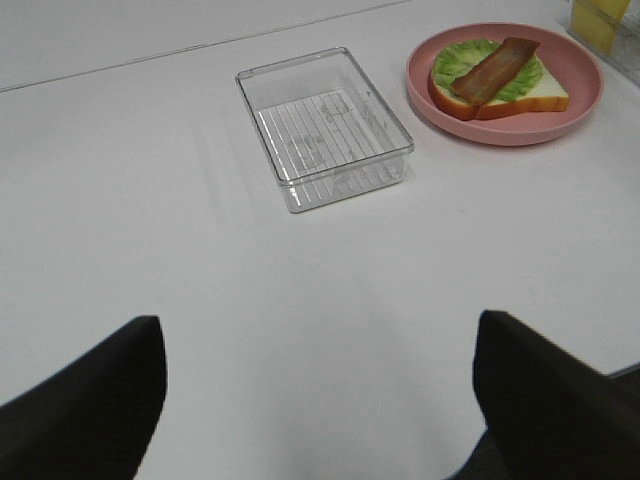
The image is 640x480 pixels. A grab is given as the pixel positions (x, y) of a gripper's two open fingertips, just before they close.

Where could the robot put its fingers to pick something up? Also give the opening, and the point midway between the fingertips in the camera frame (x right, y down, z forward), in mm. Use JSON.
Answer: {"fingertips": [[353, 126], [397, 110]], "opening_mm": 54, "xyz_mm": [62, -108, 531]}

